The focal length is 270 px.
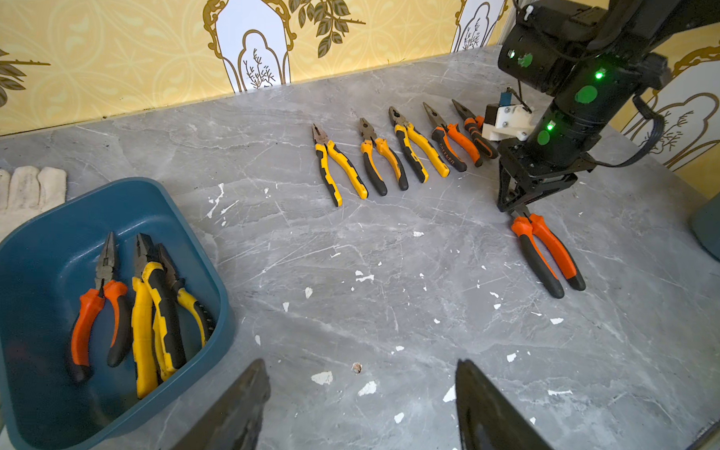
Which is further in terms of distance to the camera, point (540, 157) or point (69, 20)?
point (69, 20)

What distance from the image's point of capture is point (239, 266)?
338mm

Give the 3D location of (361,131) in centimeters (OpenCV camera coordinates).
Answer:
(0.3, -15.3, 46.5)

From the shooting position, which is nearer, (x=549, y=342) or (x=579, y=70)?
(x=579, y=70)

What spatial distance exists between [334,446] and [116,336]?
23.9cm

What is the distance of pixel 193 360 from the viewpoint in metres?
0.225

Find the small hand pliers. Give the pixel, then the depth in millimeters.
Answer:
(142, 322), 280 millimeters

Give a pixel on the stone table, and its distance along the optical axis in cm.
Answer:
[386,281], 33.8 cm

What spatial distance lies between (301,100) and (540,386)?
0.558m

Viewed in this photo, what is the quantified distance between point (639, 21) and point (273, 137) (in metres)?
0.450

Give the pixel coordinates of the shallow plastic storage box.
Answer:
(34, 260)

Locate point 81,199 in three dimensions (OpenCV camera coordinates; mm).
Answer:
(-316, -27, 299)

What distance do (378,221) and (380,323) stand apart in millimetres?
134

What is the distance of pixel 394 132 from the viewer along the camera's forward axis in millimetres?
481

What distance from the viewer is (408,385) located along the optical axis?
27.9 cm

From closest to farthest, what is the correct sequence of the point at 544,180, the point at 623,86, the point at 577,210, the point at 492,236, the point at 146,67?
the point at 623,86, the point at 544,180, the point at 492,236, the point at 577,210, the point at 146,67

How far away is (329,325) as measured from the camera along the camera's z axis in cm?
30.7

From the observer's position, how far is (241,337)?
295mm

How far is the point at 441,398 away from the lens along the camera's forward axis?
0.899ft

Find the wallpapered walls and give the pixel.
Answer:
[138, 40]

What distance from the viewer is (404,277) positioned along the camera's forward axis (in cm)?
34.1
